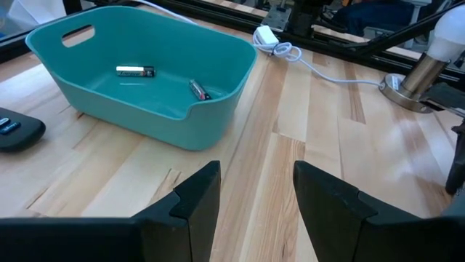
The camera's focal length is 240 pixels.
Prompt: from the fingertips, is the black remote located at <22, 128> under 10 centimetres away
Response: no

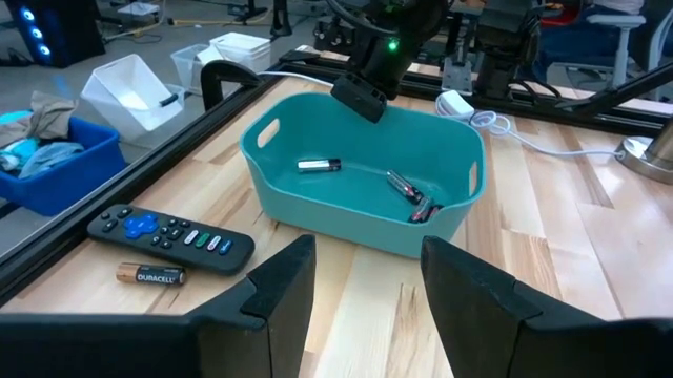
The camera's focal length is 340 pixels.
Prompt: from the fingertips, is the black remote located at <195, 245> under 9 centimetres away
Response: no

